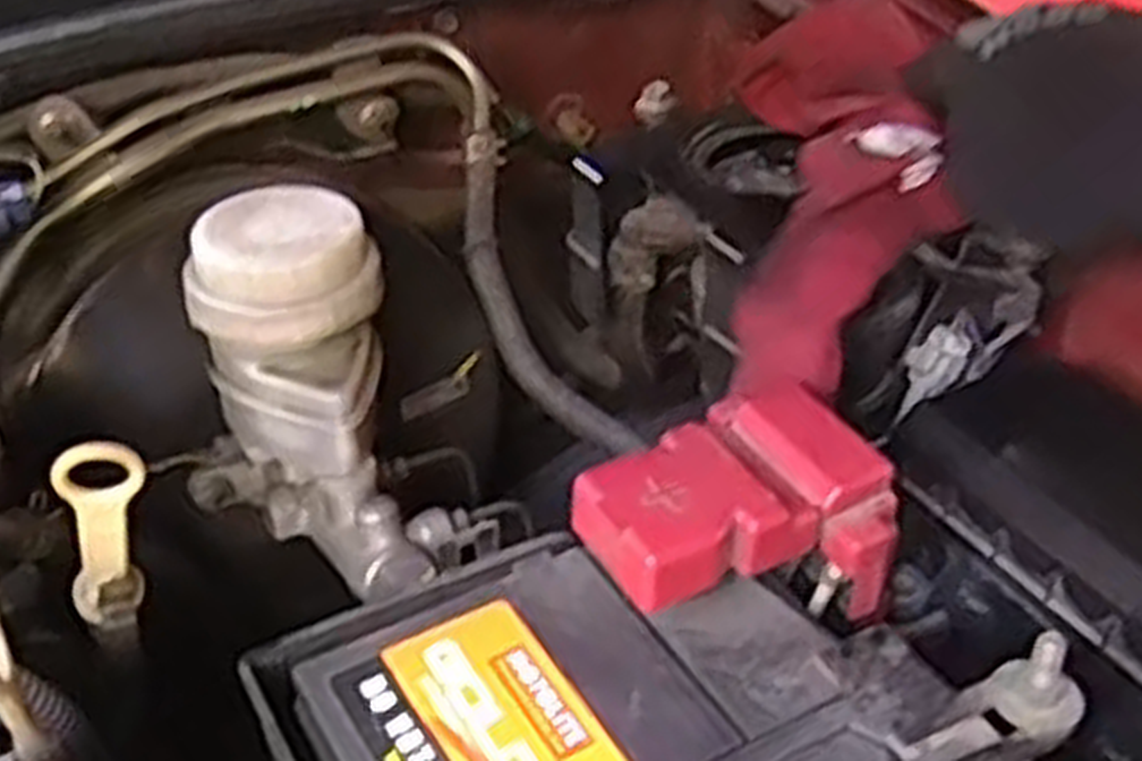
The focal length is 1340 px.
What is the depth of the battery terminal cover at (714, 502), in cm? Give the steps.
Edge pixels: (571, 502), (896, 502)
Real size: about 11.0 cm
Apparent size = 896 - 571 = 325 px
Depth = focal length * real size / apparent size = 1340 * 11.0 / 325 = 45.4 cm
